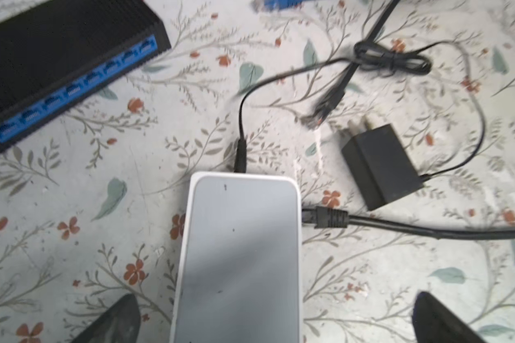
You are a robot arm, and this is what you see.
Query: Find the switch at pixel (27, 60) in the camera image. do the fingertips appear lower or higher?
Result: Lower
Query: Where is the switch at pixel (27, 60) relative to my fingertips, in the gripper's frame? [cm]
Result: 16.0 cm left; 5.8 cm up; 12.7 cm forward
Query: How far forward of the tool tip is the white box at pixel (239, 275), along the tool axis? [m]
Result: 0.049 m
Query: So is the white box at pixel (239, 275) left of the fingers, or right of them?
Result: Left
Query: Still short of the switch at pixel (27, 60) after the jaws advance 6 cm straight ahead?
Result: Yes
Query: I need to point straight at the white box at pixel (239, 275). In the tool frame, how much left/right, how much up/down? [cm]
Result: 1.9 cm left; 4.1 cm down
